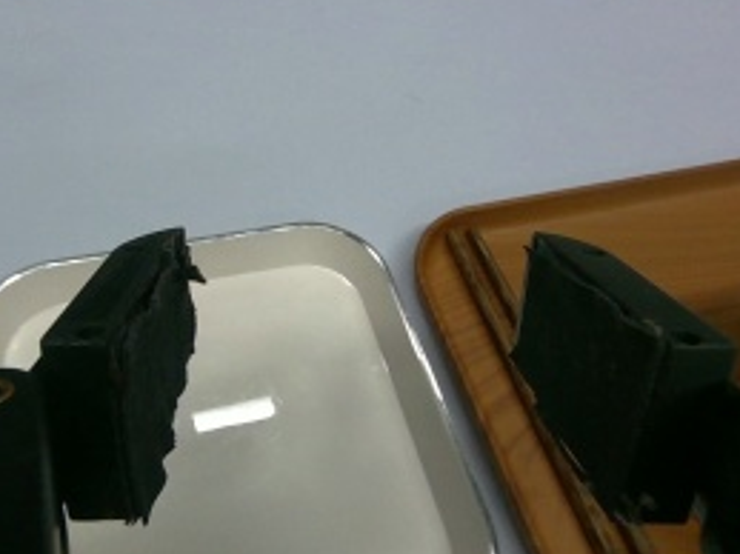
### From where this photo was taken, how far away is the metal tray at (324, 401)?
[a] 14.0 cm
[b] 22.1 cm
b

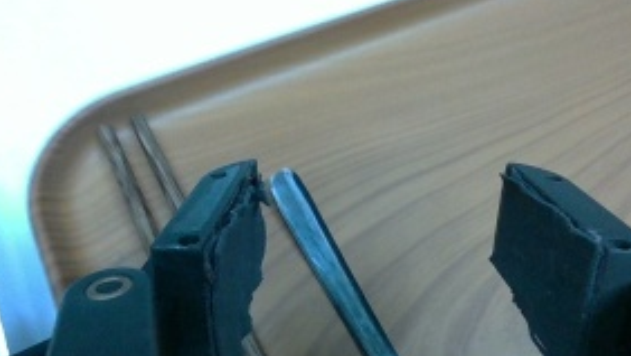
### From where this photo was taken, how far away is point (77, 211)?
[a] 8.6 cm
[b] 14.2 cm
b

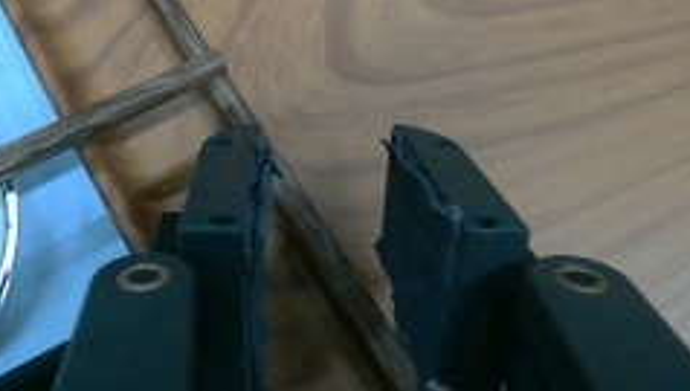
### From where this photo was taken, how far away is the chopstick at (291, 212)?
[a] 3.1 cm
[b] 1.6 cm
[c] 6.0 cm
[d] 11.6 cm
d

